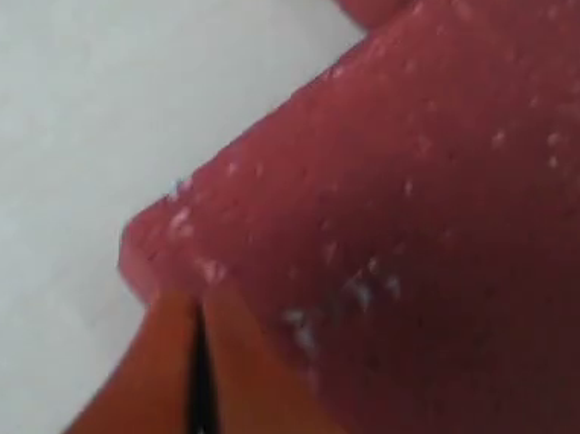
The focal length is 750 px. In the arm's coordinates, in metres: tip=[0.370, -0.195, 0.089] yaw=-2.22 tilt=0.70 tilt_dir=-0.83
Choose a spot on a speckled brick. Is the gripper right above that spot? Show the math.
Speckled brick: pixel (445, 227)
Spot straight below the gripper: (142, 371)
Offset right in the picture ≈ 0.064 m
Offset up in the picture ≈ 0.031 m
Picture right, in the arm's axes = (cos(yaw), sin(yaw)) = (cos(-2.22), sin(-2.22)) = (-0.605, -0.797)
Picture up, in the arm's axes = (-sin(yaw), cos(yaw)) = (0.797, -0.605)
Move = offset right × picture right + offset up × picture up = 0.064 × (-0.605, -0.797) + 0.031 × (0.797, -0.605) = (-0.014, -0.070) m
New position = tip + move = (0.370, -0.195) + (-0.014, -0.070) = (0.356, -0.265) m
Length of the move = √((-0.014)² + (-0.070)²) = 0.071 m
Lined up (within 0.02 m)? 0.071 ≥ 0.02, so no
